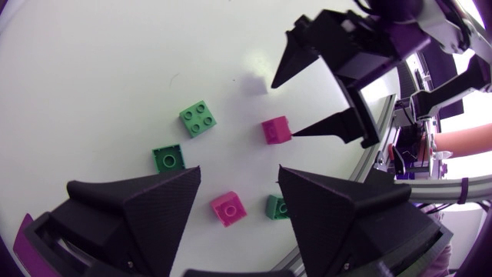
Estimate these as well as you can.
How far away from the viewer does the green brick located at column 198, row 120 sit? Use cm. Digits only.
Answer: 18.7
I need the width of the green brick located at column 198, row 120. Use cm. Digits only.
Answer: 3.1
